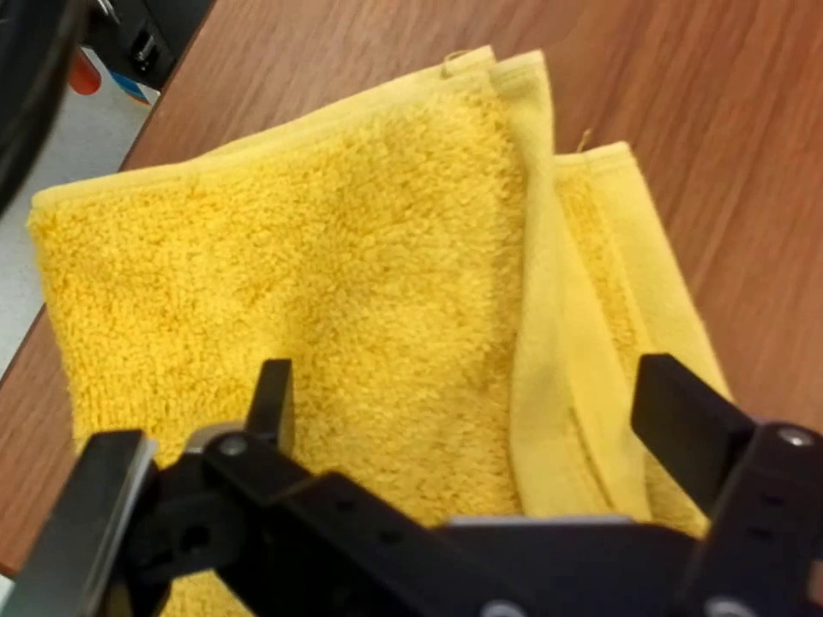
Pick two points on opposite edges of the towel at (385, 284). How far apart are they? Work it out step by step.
Physical size ≈ 18.8 cm
Edges: (41, 273), (687, 294)
Apparent size = √((687 − 41)² + (294 − 273)²) = 646 px
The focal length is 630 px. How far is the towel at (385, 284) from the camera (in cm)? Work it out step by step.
Distance = focal length × physical size ÷ apparent size = 630 × 18.8 ÷ 646 = 18.3 cm
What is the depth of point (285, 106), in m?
0.207
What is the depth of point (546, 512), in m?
0.167
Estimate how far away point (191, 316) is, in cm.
18.4
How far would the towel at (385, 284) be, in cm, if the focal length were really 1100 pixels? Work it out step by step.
Distance = focal length × physical size ÷ apparent size = 1100 × 18.8 ÷ 646 = 32.0 cm
